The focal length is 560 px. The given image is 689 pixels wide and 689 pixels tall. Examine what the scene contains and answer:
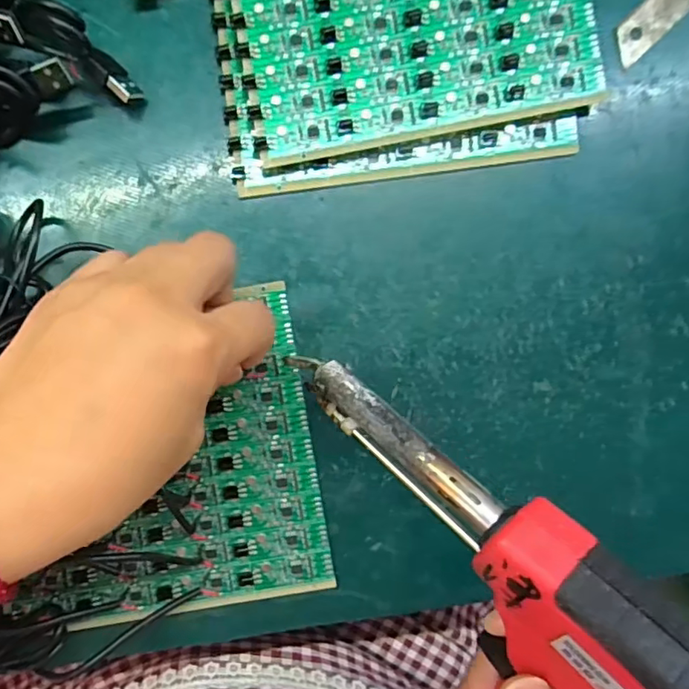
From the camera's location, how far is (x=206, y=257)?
0.200 metres

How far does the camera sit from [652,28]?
0.291 meters

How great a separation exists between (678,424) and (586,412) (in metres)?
0.042

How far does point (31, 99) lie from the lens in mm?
231

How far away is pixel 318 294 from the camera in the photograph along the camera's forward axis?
0.865 feet

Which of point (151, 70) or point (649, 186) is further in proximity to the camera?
point (649, 186)

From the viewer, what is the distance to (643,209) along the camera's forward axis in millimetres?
288

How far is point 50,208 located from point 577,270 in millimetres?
244

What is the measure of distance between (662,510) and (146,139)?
292 mm

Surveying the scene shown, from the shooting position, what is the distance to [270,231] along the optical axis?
0.261m

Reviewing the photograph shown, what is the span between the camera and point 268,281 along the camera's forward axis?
259 millimetres

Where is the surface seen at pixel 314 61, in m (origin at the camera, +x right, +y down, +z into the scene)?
(-0.016, -0.123, 0.263)

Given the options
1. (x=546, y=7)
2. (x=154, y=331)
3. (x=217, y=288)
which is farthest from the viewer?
(x=546, y=7)

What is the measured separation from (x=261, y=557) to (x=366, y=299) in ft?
0.421

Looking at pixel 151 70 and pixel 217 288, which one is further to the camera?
pixel 151 70

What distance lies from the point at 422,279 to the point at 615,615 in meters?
0.155

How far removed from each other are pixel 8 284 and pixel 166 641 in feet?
0.567

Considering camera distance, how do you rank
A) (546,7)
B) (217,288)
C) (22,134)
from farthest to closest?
(546,7)
(22,134)
(217,288)

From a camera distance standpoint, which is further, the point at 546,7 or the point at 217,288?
the point at 546,7

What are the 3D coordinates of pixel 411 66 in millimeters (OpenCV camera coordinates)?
(26, -120, 269)

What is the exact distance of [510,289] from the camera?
276 millimetres

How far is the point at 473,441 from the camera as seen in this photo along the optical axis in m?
0.268

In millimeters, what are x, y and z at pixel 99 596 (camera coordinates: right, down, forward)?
(-113, 116, 233)
